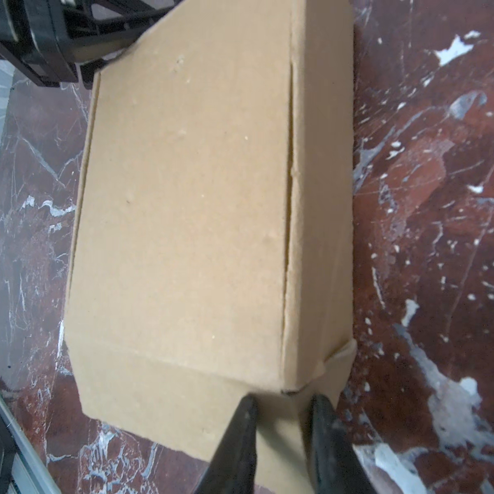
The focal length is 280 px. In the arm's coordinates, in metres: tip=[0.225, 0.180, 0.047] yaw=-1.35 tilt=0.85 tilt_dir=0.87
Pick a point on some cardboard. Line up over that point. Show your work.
Cardboard: pixel (209, 290)
Spot straight below the gripper: (277, 408)
Offset right in the image: about -0.022 m
Offset up in the image: about 0.037 m
Image right, in the arm's axes = (cos(yaw), sin(yaw)) = (cos(-1.35), sin(-1.35)) = (0.219, -0.976)
Image up, in the arm's axes = (-sin(yaw), cos(yaw)) = (0.976, 0.219)
Move = offset right * image right + offset up * image up = -0.022 * (0.219, -0.976) + 0.037 * (0.976, 0.219) = (0.031, 0.030) m
New position = tip + move = (0.225, 0.180) + (0.031, 0.030) = (0.256, 0.210) m
Distance to move = sqrt(0.031^2 + 0.030^2) = 0.043 m
Lined up to begin with (within 0.02 m)? 0.043 >= 0.02, so no
